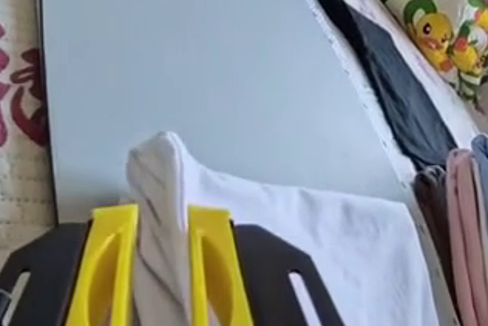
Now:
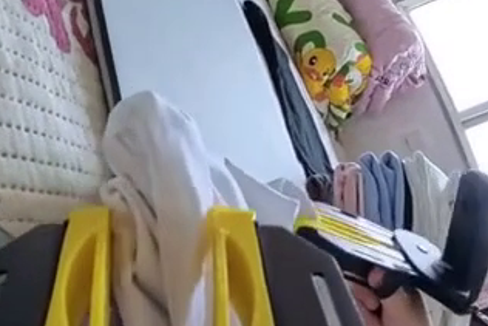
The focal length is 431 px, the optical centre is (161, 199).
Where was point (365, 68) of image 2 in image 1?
[487, 24]
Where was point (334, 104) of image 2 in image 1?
[464, 70]
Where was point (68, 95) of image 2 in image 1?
out of view
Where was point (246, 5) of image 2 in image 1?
out of view
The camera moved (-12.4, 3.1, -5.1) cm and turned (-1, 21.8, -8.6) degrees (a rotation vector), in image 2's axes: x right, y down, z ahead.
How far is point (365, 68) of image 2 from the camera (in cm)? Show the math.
Match in image 1: (487, 24)
Lens distortion: too large to triangulate
Depth ≈ 164.5 cm
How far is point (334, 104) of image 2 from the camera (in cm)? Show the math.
Match in image 1: (464, 70)
Lens distortion: too large to triangulate
Depth ≈ 177.9 cm
